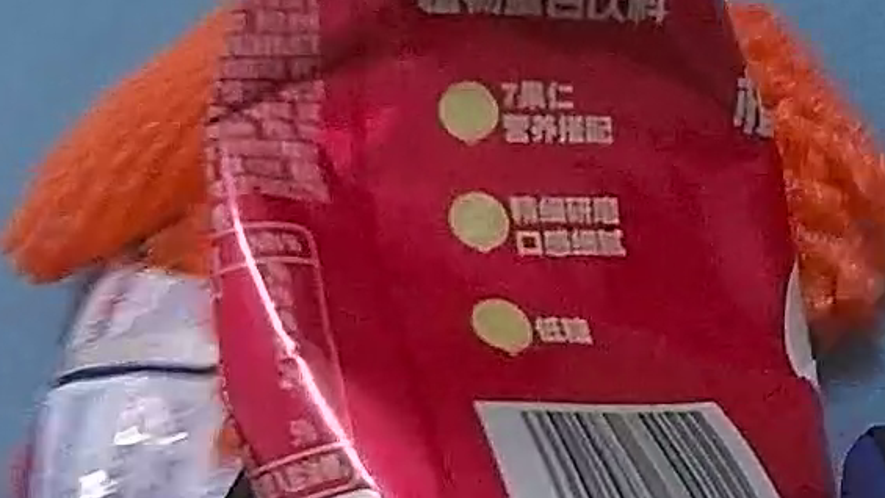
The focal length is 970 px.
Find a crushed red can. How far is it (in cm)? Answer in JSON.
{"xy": [516, 359], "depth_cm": 9.9}
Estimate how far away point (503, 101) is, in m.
0.11
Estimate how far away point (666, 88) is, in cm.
11.5
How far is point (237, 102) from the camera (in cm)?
10.6
